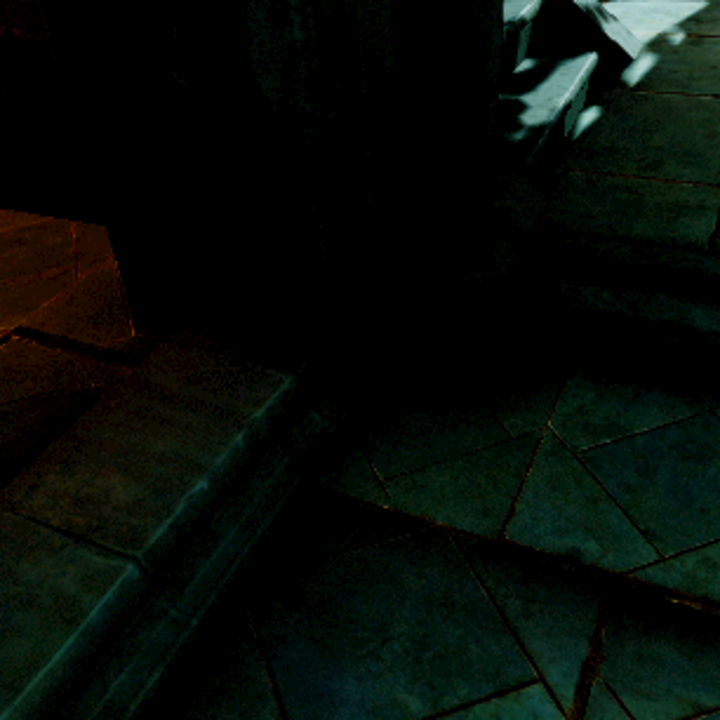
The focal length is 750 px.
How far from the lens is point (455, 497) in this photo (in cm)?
205

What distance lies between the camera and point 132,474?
191 cm

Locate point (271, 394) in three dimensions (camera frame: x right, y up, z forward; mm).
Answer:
(-255, -110, 2144)

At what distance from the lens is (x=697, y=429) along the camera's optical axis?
2.17m

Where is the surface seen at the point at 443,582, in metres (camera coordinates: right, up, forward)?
(0.20, -0.56, 1.83)

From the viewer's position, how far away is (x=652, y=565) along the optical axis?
5.90ft

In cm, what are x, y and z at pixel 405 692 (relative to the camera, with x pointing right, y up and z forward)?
(10, -74, 160)

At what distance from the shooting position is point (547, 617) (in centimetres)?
173

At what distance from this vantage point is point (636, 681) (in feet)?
5.32

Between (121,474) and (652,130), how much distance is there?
3.03 metres

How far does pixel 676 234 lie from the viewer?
114 inches

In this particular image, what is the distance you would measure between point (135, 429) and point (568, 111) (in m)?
2.61

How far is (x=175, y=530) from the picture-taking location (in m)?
1.79

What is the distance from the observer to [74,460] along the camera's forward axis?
1.97 meters
